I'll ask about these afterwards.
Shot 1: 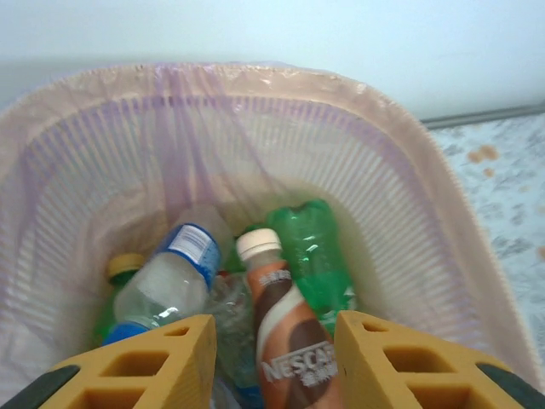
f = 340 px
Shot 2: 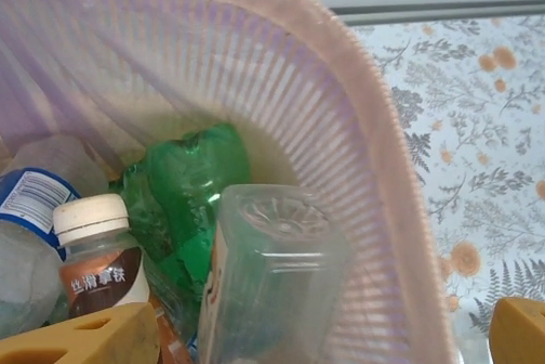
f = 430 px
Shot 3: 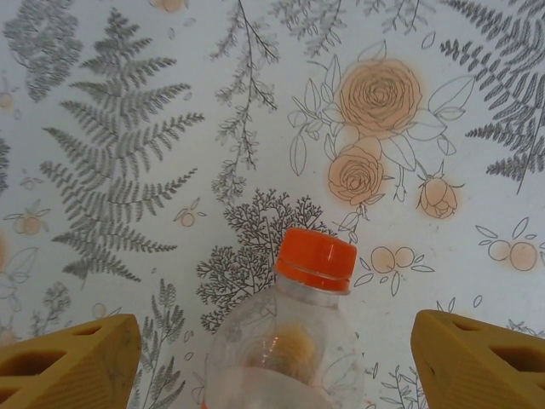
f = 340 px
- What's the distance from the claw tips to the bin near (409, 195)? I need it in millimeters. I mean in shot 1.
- Roughly 155mm.
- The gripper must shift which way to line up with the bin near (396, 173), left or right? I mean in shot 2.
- Right.
